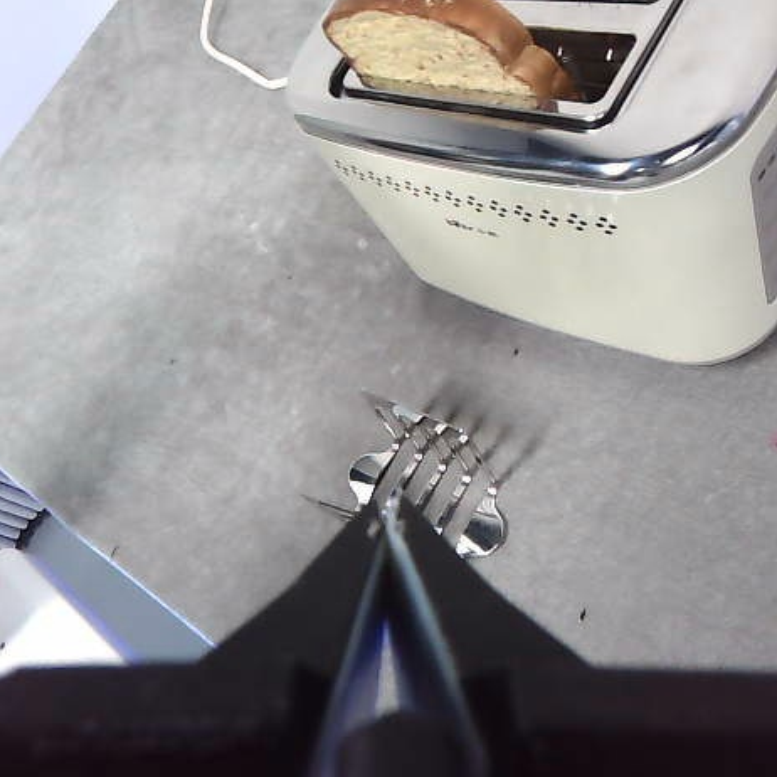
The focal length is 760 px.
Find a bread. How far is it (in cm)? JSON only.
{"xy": [426, 36], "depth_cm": 31.6}
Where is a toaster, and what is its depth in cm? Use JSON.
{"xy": [650, 214], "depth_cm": 30.1}
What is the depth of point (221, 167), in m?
0.719
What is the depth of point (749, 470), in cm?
38.9
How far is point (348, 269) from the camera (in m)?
0.583
